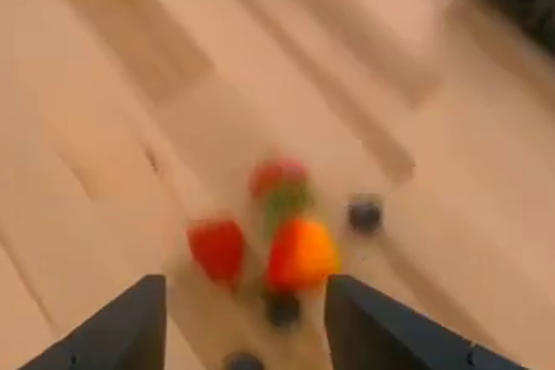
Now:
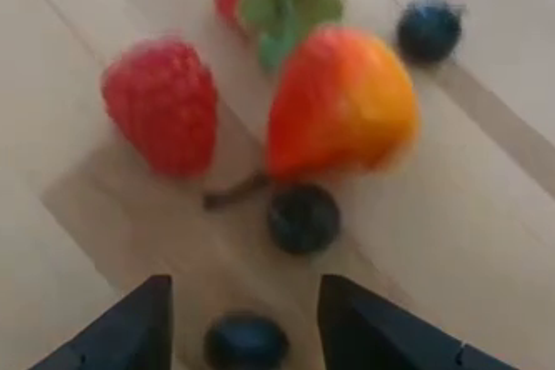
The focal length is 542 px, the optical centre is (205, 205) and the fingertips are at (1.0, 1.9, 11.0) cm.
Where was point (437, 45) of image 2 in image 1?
[370, 223]
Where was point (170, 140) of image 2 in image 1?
[219, 266]
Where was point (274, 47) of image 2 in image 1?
[276, 219]
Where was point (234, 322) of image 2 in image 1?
[239, 357]
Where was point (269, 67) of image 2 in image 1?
[273, 229]
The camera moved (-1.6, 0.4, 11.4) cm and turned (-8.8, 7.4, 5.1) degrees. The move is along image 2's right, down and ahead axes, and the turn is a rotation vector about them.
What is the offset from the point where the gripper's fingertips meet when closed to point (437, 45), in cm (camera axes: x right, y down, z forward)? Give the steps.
Match in image 1: (370, 223)
Lens distortion: small
Without the rotation = (370, 223) rotated by (8.8, -7.4, -5.1) degrees = (294, 129)
Disparity in x = 294 - 437 = -143 px
Pixels from centre = 294 - 205 = 89 px
Depth = (focal length * move right - pixels from centre * move ahead) / disparity = (542 * (-1.6) - 89 * 11.4) / (-143) = (-867.2 - 1014.6) / (-143) = -1881.8 / (-143) = 13.2 cm
Right of the camera = (x - centre x) * depth / focal length = (437 - 205) * 13.2 / 542 = 5.7 cm
Down from the camera = (y - centre y) * depth / focal length = (45 - 205) * 13.2 / 542 = -3.9 cm
Offset = (right, down, depth) - fingertips = (5.7, -3.9, 13.2) - (1.0, 1.9, 11.0) = (4.7, -5.8, 2.2) cm
Between the fingers? no
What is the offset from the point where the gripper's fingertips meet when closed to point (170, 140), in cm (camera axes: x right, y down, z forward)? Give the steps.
Match in image 1: (219, 266)
Lens distortion: small
Without the rotation = (219, 266) rotated by (8.8, -7.4, -5.1) degrees = (151, 184)
Disparity in y = 184 - 140 = 44 px
Pixels from centre = 184 - 205 = -21 px
Depth = (focal length * move down - pixels from centre * move ahead) / disparity = (542 * 0.4 - (-21) * 11.4) / 44 = (216.8 - (-239.4)) / 44 = 456.2 / 44 = 10.4 cm
Right of the camera = (x - centre x) * depth / focal length = (170 - 205) * 10.4 / 542 = -0.7 cm
Down from the camera = (y - centre y) * depth / focal length = (140 - 205) * 10.4 / 542 = -1.2 cm
Offset = (right, down, depth) - fingertips = (-0.7, -1.2, 10.4) - (1.0, 1.9, 11.0) = (-1.7, -3.1, -0.6) cm
Between the fingers? no
